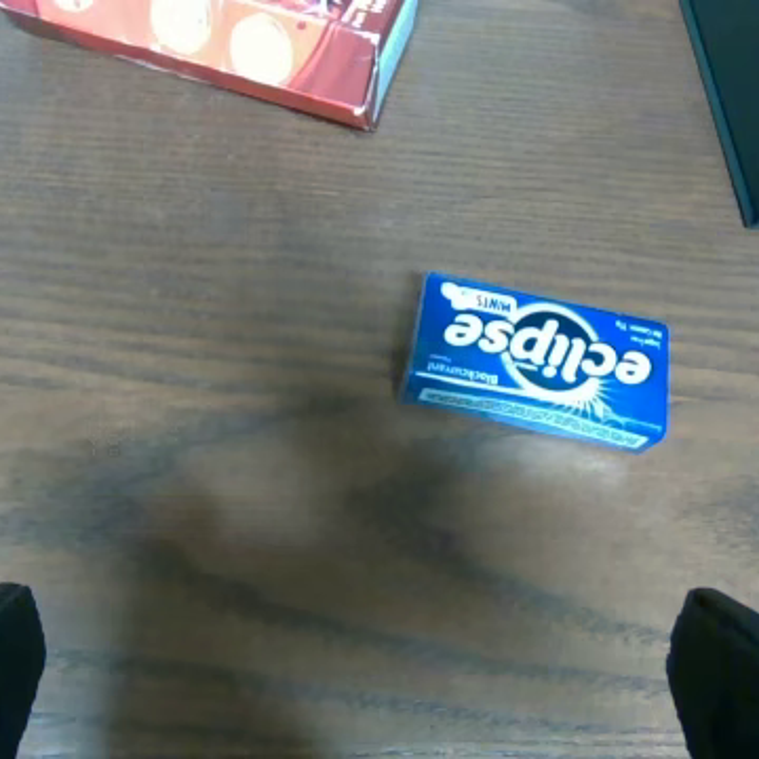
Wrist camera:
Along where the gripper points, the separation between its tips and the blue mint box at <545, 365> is 11.0 cm.
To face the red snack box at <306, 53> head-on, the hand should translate 1.4 cm to the left and 7.0 cm up.
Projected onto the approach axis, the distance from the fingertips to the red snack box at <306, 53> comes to 18.1 cm.
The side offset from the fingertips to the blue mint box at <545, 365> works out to 5.7 cm to the right.
